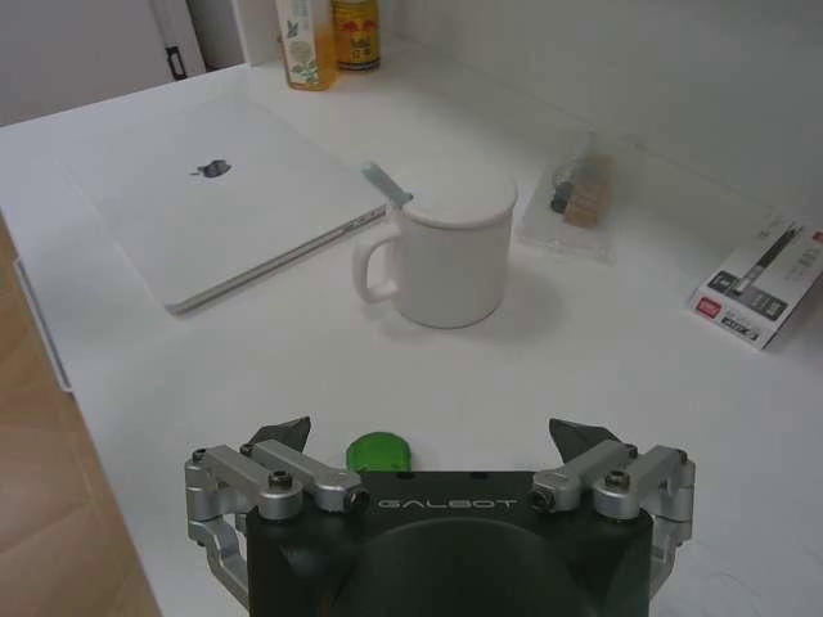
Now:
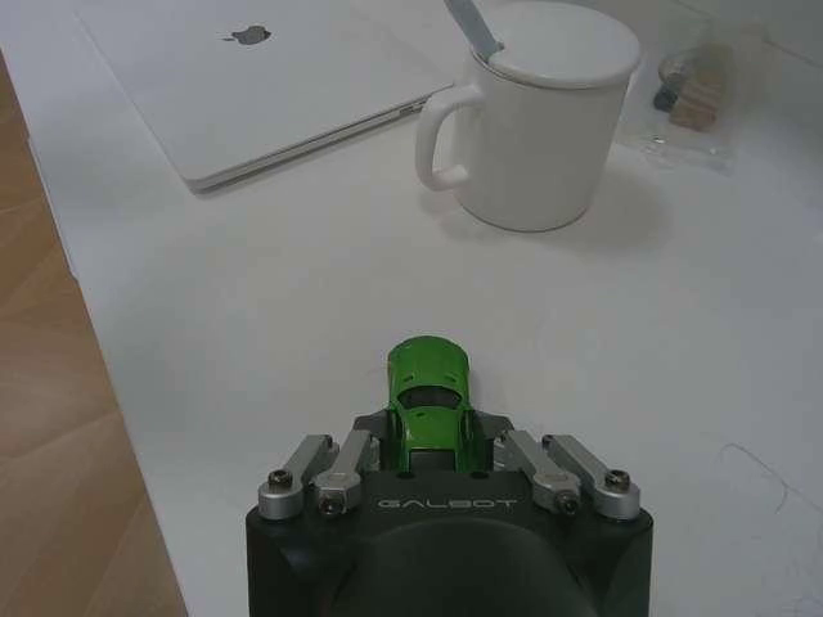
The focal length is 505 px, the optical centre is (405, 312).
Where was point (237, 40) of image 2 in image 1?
[202, 174]
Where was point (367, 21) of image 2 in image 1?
[312, 149]
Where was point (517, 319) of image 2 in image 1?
[445, 404]
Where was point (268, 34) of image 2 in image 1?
[228, 167]
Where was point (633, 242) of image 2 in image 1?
[536, 330]
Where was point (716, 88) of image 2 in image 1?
[598, 192]
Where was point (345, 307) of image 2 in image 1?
[305, 407]
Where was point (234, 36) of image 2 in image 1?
[200, 170]
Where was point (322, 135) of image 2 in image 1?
[278, 257]
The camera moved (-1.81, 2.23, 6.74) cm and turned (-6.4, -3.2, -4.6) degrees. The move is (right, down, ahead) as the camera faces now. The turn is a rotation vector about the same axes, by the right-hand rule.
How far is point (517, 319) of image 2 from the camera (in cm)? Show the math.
Match in image 1: (445, 404)
Lens distortion: small
With the camera's turn undone = (445, 404) rotated by (6.4, 3.2, 4.6) degrees = (468, 351)
Disparity in x = 468 - 517 = -49 px
Pixels from centre = 468 - 405 = 63 px
Depth = (focal length * move right - pixels from centre * move ahead) / disparity = (505 * (-1.81) - 63 * 6.74) / (-49) = (-914.05 - 424.62) / (-49) = -1338.67 / (-49) = 27.3 cm
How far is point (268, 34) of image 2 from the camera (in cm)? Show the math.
Match in image 1: (228, 167)
Lens distortion: small
With the camera's turn undone = (228, 167) rotated by (6.4, 3.2, 4.6) degrees = (267, 94)
Disparity in y = 94 - 34 = 60 px
Pixels from centre = 94 - 312 = -218 px
Depth = (focal length * move down - pixels from centre * move ahead) / disparity = (505 * 2.23 - (-218) * 6.74) / 60 = (1126.15 - (-1469.32)) / 60 = 2595.47 / 60 = 43.3 cm
